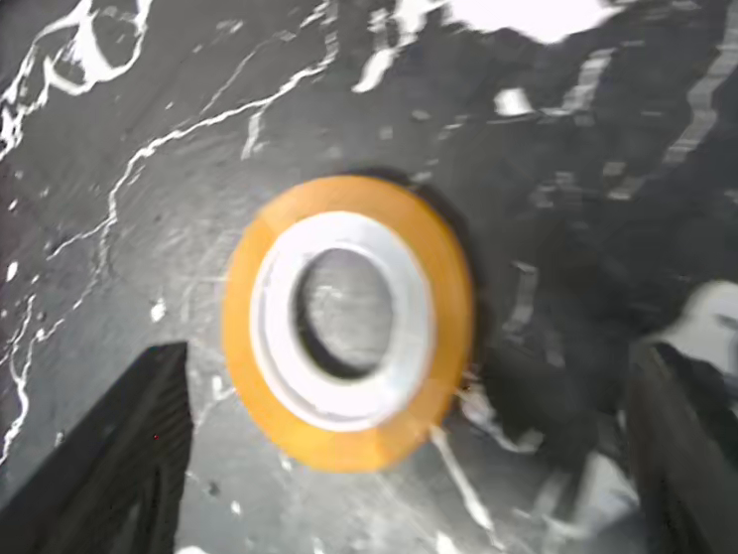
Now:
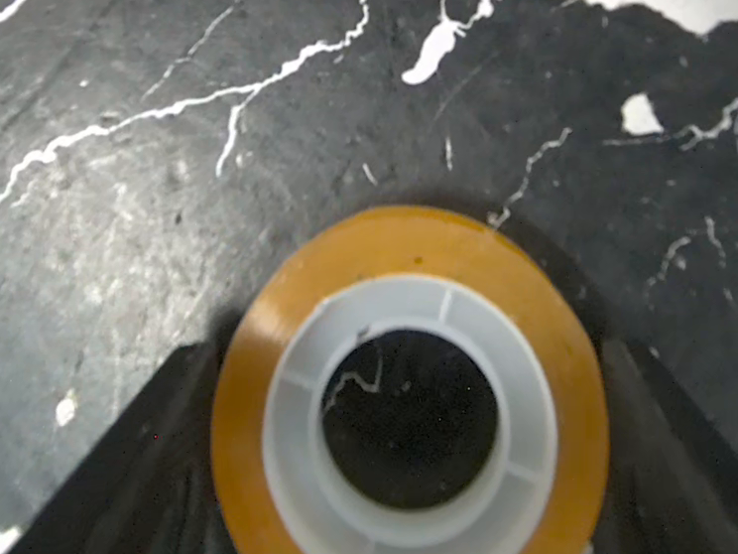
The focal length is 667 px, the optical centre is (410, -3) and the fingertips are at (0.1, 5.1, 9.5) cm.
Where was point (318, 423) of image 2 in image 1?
[288, 313]
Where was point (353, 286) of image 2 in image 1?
[302, 222]
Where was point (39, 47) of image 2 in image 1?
[143, 85]
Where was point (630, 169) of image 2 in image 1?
[504, 140]
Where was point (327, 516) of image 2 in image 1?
[294, 374]
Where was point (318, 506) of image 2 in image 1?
[288, 367]
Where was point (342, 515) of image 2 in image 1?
[303, 373]
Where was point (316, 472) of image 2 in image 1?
[287, 345]
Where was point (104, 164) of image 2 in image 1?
[180, 155]
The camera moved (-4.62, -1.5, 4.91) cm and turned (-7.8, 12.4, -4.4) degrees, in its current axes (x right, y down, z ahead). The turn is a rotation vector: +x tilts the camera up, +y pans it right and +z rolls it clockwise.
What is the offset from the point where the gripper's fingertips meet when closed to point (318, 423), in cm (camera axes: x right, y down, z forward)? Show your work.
In image 1: (288, 313)
Lens distortion: small
Without the rotation = (288, 313) rotated by (7.8, -12.4, 4.4) degrees = (120, 209)
Disparity in y = 209 - 423 = -214 px
Pixels from centre = 209 - (-3) = 212 px
Depth = (focal length × move down - pixels from centre × move ahead) / disparity = (667 × (-1.5) - 212 × 4.91) / (-214) = (-1000.5 - 1040.92) / (-214) = -2041.42 / (-214) = 9.5 cm
Right of the camera ≈ -1.3 cm
Down from the camera ≈ 5.7 cm
Offset = (right, down, depth) - fingertips = (-1.3, 5.7, 9.5) - (0.1, 5.1, 9.5) = (-1.4, 0.6, 0.0) cm
Would the fingertips close on that exact spot? yes
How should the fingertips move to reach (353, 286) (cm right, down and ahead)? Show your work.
In image 1: (302, 222)
Lens distortion: small
Without the rotation = (302, 222) rotated by (7.8, -12.4, 4.4) degrees = (138, 121)
Disparity in x = 138 - 353 = -215 px
Pixels from centre = 138 - 410 = -272 px
Depth = (focal length × move right - pixels from centre × move ahead) / disparity = (667 × (-4.62) - (-272) × 4.91) / (-215) = (-3081.54 - (-1335.52)) / (-215) = -1746.02 / (-215) = 8.1 cm
Right of the camera ≈ -0.7 cm
Down from the camera ≈ 3.3 cm
Offset = (right, down, depth) - fingertips = (-0.7, 3.3, 8.1) - (0.1, 5.1, 9.5) = (-0.8, -1.8, -1.4) cm
Would the fingertips close on that exact spot? no
